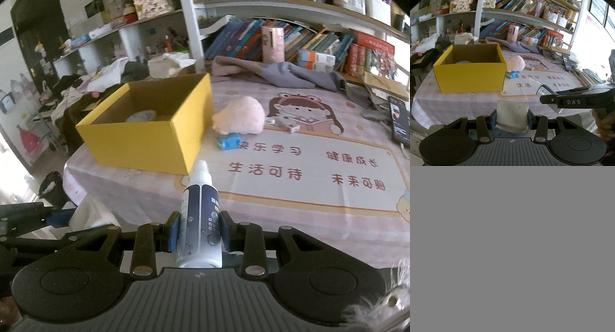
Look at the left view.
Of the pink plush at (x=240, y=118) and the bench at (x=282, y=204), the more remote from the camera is the pink plush.
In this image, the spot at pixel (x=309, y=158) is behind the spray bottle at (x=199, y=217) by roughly 204 millimetres.
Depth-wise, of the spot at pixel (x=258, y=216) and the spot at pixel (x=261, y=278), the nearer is the spot at pixel (x=261, y=278).
